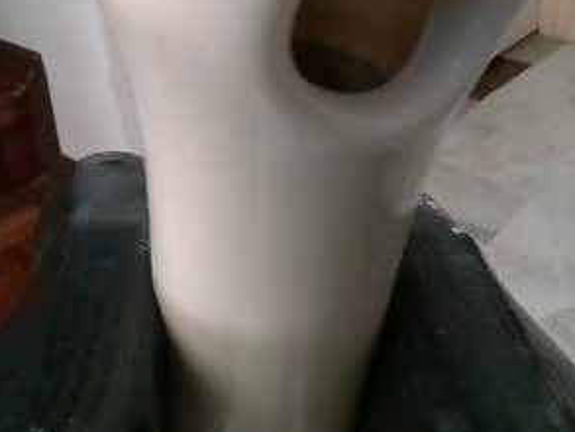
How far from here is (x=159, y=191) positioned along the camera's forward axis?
0.202 feet

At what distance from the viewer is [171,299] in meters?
0.066

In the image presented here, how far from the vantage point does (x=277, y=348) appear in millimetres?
67

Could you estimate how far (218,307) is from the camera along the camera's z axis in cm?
6.4

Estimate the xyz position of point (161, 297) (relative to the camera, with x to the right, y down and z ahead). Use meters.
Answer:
(-0.011, 0.007, 0.067)

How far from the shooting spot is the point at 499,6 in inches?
2.55

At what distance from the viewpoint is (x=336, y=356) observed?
69 millimetres

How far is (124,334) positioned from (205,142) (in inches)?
0.66

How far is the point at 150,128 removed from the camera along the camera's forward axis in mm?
59

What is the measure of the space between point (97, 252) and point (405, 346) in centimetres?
2.7

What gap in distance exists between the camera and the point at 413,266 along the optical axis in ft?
0.245

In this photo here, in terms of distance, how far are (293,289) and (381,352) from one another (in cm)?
1.5

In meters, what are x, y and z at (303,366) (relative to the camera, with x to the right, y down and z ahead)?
(0.001, 0.012, 0.069)

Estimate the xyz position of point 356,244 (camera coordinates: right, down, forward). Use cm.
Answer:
(0.5, 0.2, 6.2)

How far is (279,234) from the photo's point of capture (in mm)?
60
